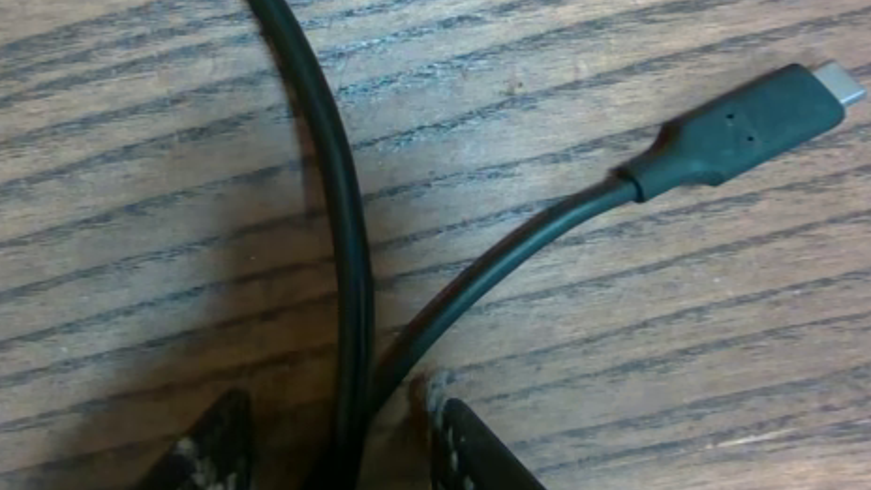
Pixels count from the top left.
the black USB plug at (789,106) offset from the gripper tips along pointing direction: 1.1 in
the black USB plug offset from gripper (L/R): right: 2.9 in
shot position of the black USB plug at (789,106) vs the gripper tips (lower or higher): higher
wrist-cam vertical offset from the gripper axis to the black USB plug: up: 1.7 in
